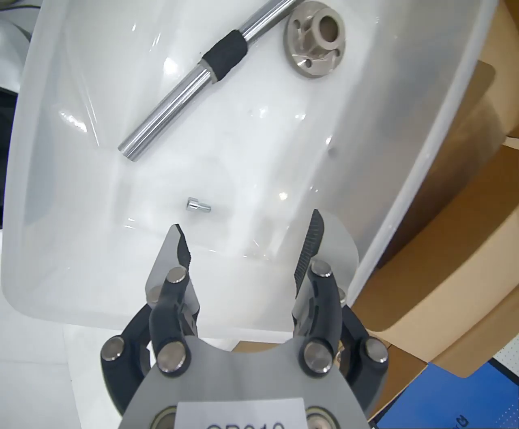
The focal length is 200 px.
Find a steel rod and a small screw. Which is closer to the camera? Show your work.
Steel rod: pixel (163, 118), depth ≈ 15.5 cm
Small screw: pixel (197, 204), depth ≈ 18.5 cm
Compare the depths: 15.5 < 18.5
Closer to the camera: steel rod
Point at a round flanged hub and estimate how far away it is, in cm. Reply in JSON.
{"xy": [316, 36], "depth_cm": 14.7}
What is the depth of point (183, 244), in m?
0.108
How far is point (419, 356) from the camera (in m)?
0.271
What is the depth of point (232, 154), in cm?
18.3
